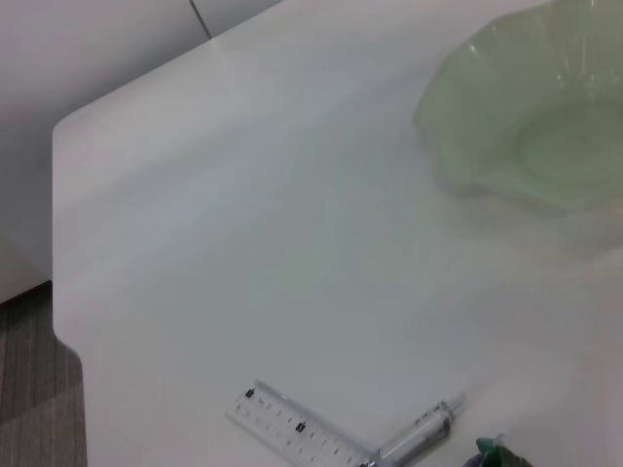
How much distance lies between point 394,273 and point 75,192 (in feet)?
1.28

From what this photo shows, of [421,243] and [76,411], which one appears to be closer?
[421,243]

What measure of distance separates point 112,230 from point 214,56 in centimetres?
29.2

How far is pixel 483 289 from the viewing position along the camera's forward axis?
0.37 m

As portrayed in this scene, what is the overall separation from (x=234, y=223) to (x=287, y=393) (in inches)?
7.17

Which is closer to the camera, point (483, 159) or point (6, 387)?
point (483, 159)

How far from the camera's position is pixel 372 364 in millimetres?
364

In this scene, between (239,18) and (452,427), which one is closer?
(452,427)

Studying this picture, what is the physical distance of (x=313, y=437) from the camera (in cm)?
34.2

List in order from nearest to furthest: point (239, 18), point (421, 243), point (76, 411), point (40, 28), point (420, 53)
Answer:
point (421, 243)
point (420, 53)
point (40, 28)
point (239, 18)
point (76, 411)

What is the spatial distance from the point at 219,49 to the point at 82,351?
444mm

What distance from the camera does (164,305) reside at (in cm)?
46.5

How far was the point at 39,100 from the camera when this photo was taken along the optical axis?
76.6 cm

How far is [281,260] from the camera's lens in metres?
0.45

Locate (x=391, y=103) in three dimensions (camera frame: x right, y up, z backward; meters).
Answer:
(0.068, 0.121, -0.545)

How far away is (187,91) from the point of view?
2.312ft

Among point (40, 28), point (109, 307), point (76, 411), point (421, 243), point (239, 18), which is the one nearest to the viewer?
point (421, 243)

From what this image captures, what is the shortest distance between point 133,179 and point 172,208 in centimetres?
8.7

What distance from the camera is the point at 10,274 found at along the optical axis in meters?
1.74

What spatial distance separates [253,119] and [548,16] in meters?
0.29

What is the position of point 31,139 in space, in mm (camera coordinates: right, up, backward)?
(-381, 127, -792)

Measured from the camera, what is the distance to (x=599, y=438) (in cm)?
29.2

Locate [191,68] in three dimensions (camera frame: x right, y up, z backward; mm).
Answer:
(-160, 209, -745)
